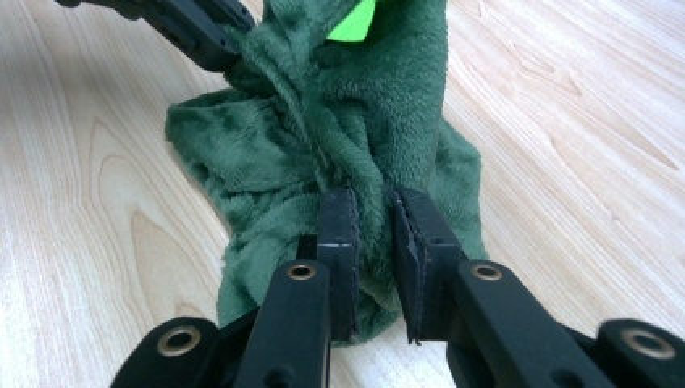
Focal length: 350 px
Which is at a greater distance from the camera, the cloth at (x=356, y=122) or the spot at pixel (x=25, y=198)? The spot at pixel (x=25, y=198) is the farther one.
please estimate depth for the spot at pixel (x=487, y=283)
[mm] The camera is 65 mm from the spot at pixel (x=487, y=283).
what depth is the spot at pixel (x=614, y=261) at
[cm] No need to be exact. About 18 cm from the camera.
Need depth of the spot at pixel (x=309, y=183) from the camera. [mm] Roughly 168 mm from the viewpoint.
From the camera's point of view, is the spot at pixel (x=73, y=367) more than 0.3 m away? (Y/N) N
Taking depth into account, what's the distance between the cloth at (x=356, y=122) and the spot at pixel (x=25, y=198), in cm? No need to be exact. I'd say 18 cm.
